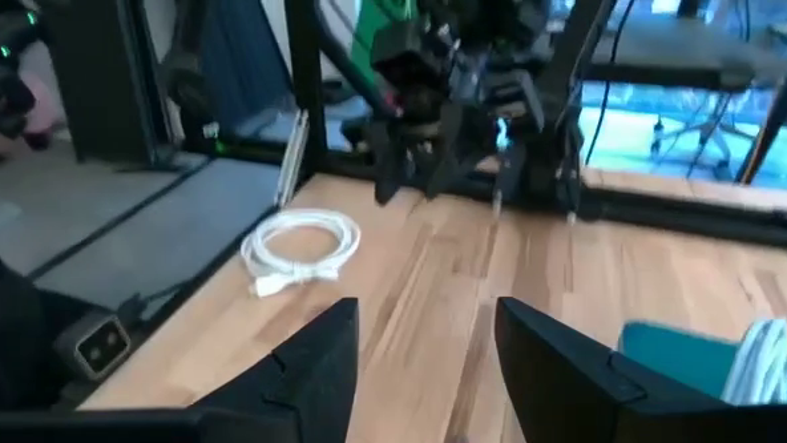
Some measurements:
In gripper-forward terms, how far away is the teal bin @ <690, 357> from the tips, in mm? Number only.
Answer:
216
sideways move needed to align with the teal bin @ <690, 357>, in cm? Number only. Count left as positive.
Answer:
-24.8
